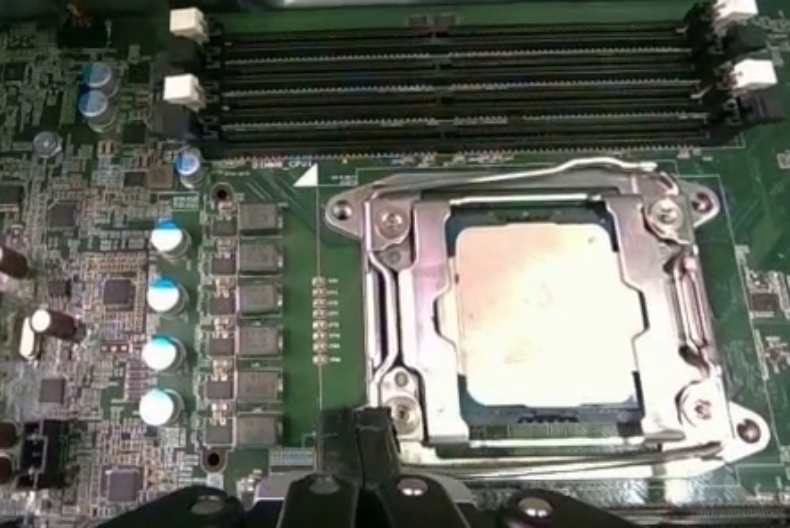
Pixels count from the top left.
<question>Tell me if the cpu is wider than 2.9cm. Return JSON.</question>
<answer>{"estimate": true}</answer>
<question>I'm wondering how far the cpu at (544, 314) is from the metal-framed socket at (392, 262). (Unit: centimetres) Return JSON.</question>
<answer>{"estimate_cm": 3.9}</answer>
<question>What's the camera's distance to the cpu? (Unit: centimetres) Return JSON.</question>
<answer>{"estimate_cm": 17.1}</answer>
